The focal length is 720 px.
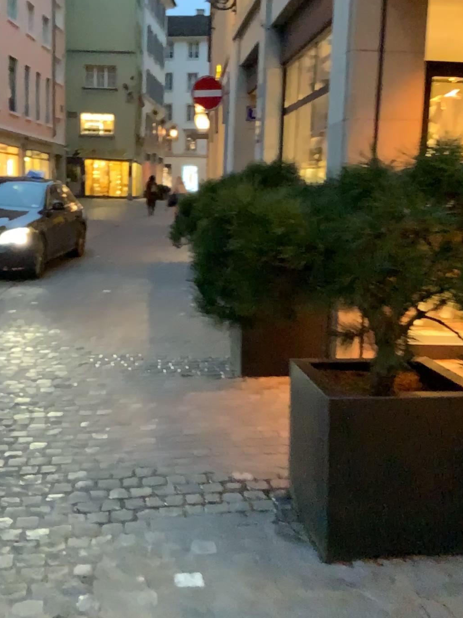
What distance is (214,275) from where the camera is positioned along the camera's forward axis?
8.74 feet

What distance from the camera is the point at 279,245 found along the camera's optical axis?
90.5 inches

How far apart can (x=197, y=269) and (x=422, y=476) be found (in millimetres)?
1093

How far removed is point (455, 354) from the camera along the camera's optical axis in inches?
100

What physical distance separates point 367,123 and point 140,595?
11.6 feet

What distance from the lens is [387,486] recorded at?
8.35ft

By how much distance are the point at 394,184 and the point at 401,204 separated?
138mm

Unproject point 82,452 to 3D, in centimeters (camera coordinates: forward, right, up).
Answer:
(351, -73, -70)

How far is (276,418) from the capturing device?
4102 mm

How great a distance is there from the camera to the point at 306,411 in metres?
2.71

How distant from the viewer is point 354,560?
255 cm

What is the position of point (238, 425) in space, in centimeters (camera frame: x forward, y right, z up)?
(396, 4, -63)

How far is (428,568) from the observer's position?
2536 mm

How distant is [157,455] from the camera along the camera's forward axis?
138 inches

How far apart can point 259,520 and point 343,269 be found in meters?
1.16

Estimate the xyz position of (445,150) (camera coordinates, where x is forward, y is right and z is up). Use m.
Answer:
(2.48, 0.73, 0.54)
